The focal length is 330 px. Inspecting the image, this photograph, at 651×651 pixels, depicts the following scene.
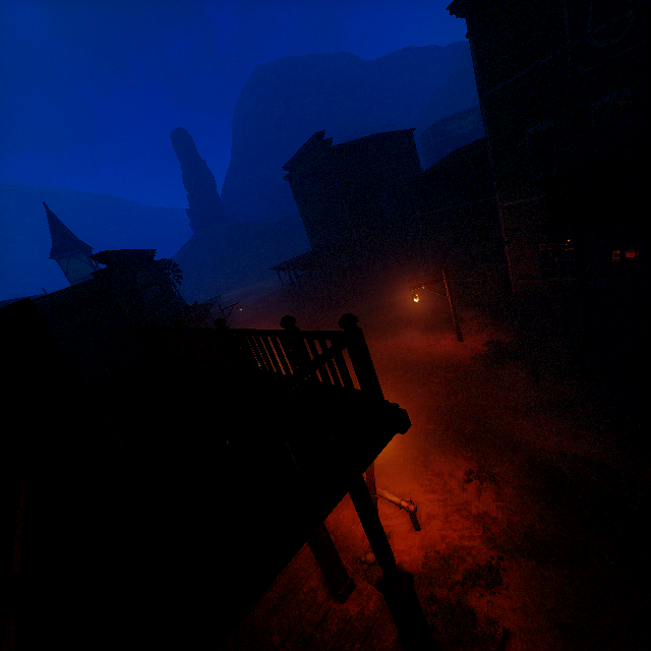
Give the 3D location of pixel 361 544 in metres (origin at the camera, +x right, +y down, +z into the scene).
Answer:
(0.82, 4.96, 7.36)

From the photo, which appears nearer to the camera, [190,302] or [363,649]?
[363,649]

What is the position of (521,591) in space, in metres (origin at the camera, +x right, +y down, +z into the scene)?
(3.38, 4.59, 5.62)

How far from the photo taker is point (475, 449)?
8.77 meters

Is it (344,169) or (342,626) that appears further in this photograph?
(344,169)

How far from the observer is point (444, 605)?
5.74 metres

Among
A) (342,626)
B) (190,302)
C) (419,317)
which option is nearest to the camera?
(342,626)

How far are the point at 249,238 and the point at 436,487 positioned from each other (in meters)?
69.8

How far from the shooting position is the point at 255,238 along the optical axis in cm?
6981

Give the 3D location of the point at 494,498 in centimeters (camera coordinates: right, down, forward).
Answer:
(380, 389, 730)

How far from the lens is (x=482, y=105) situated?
478 inches

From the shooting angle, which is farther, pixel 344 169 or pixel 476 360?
pixel 344 169

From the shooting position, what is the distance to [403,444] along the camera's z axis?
985 cm

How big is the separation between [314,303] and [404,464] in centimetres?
2206

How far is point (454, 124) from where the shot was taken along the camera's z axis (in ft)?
171

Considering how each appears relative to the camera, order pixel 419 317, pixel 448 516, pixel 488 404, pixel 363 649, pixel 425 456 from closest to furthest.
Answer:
pixel 363 649
pixel 448 516
pixel 425 456
pixel 488 404
pixel 419 317

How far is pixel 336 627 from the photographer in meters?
5.19

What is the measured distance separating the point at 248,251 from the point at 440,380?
6347 centimetres

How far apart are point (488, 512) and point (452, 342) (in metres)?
8.57

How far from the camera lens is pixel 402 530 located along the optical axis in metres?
7.35

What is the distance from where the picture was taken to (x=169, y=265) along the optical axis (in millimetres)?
29578

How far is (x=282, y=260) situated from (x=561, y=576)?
64.8m

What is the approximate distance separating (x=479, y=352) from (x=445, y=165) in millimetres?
11705
